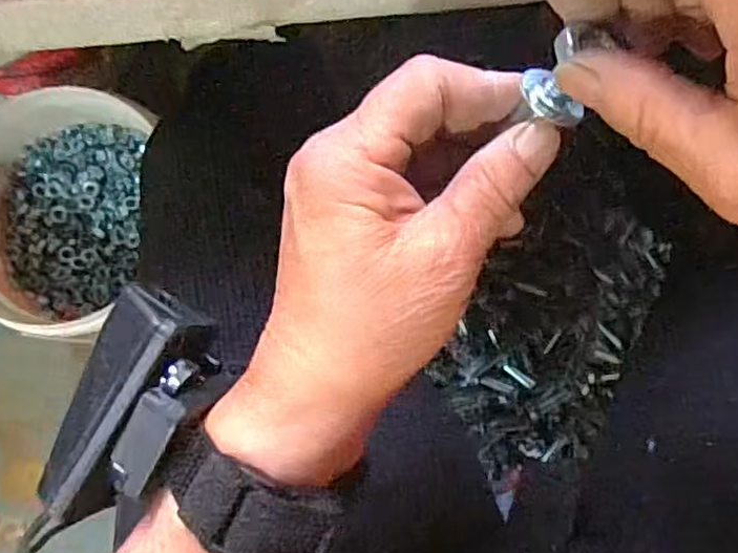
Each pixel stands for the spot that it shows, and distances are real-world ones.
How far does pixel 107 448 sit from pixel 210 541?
4.4cm

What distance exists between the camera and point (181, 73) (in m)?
0.560

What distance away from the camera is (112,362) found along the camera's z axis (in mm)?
207

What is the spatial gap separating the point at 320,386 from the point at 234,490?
0.038 meters

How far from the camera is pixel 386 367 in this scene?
18.7 centimetres

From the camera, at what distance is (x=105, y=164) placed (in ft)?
2.113

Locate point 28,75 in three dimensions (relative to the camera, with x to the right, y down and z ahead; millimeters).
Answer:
(-325, -193, 615)

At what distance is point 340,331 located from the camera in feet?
0.595

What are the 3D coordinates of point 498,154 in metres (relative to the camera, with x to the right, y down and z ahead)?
(0.038, -0.037, 0.197)

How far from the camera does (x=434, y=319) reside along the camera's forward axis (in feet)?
0.610

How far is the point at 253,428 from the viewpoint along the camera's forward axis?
0.630ft

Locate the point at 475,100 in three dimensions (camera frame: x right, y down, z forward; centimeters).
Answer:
(3.2, -5.4, 19.9)

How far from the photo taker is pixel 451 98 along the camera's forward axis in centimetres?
19.6

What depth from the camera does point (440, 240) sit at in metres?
0.183
